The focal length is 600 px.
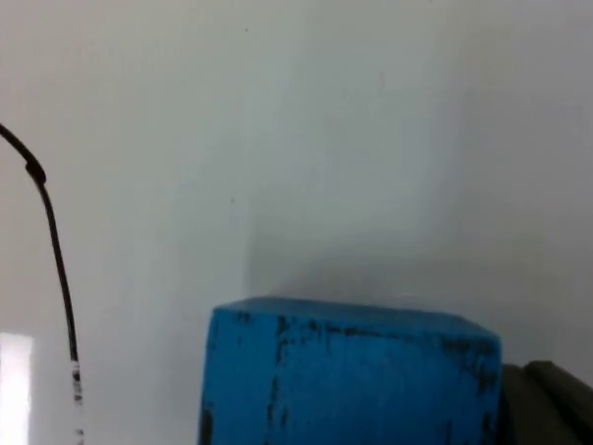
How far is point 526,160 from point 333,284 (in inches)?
2.23

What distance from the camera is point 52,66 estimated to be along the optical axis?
6.68 inches

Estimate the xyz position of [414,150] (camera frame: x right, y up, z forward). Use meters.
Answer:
(0.030, 0.018, 0.154)

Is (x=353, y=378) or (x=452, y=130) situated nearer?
(x=353, y=378)

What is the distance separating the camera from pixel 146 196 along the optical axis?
162mm

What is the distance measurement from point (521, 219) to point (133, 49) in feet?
0.37

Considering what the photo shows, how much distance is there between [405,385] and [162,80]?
0.355 feet

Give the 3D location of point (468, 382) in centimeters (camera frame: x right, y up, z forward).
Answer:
(2.8, -2.6, 9.8)

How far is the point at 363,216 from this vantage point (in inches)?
6.06

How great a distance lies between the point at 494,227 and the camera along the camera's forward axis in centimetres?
14.9

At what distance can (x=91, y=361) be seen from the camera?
0.525 ft

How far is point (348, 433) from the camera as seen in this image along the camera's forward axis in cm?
9.9

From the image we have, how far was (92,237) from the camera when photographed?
163 mm

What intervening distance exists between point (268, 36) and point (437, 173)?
0.06 meters

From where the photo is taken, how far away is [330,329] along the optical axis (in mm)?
102

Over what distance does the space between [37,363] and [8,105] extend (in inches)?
2.86

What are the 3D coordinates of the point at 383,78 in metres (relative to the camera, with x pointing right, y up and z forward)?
(0.022, 0.037, 0.157)

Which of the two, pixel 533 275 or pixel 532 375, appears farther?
pixel 533 275

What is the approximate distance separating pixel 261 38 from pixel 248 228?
51mm

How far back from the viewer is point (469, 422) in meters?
0.10

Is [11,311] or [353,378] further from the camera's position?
[11,311]
